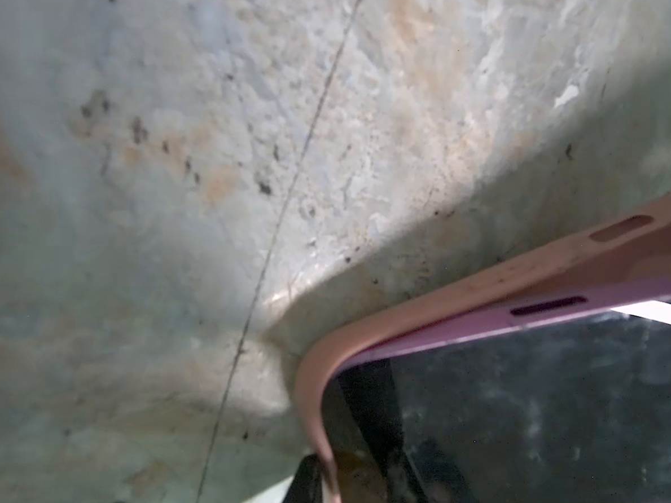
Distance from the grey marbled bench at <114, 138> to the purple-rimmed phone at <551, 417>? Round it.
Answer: 4 inches
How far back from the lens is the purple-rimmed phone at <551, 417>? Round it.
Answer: 4 inches
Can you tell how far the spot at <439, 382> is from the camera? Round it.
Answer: 3 inches
